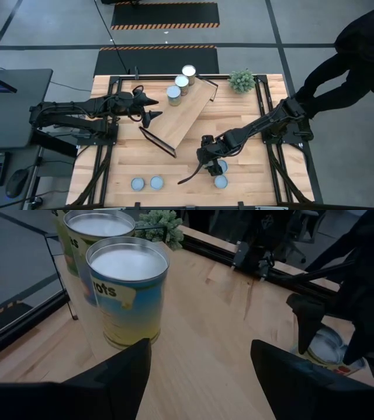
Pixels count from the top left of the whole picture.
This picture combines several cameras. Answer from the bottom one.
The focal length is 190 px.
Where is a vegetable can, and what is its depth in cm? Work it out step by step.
Location: (127, 297)
Edges: (96, 297), (164, 284)
Apparent span = √((164 − 96)² + (297 − 284)²) = 69 px
Real span ≈ 6.1 cm
Distance = focal length × real span / apparent span = 190 × 6.1 / 69 = 16.8 cm
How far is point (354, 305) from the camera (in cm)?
27.6
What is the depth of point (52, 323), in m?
0.376
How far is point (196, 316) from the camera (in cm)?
27.1
